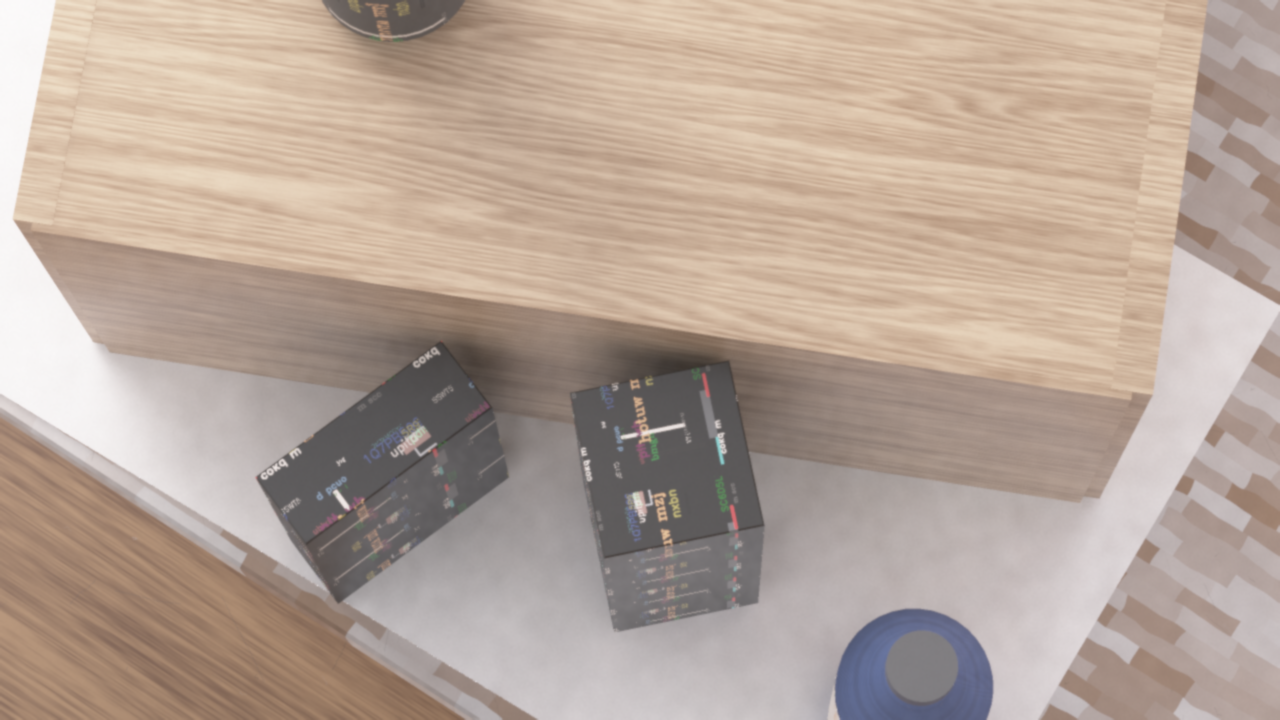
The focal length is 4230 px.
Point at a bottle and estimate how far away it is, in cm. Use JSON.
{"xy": [913, 671], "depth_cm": 175.8}
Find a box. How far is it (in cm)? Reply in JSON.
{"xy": [670, 495], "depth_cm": 176.9}
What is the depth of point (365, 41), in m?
1.782
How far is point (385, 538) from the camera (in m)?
1.915
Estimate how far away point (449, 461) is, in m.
1.862
